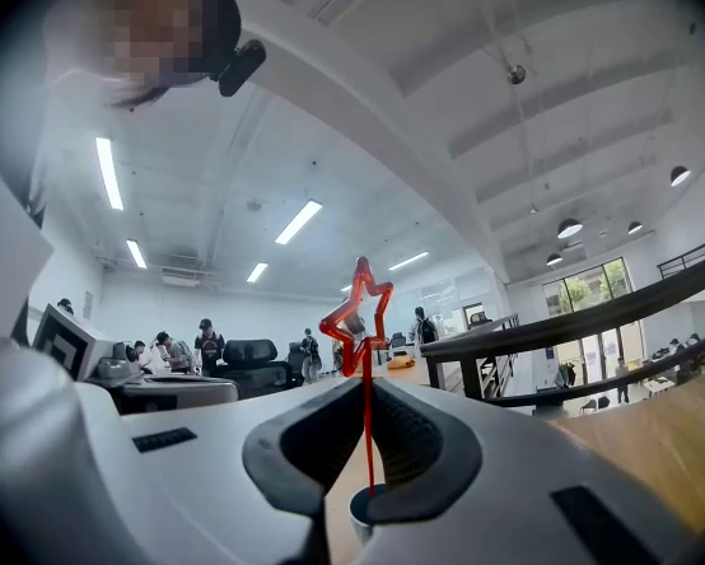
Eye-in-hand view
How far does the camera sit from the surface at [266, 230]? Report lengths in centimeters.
The camera is 429.3 centimeters from the surface at [266, 230].
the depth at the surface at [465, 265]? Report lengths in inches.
I'd estimate 201.5 inches.
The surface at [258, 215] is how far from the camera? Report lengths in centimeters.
374.9 centimeters.
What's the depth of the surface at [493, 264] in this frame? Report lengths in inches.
148.4 inches, roughly.
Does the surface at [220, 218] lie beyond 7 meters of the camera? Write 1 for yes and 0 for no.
0
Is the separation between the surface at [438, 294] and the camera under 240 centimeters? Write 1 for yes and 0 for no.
0
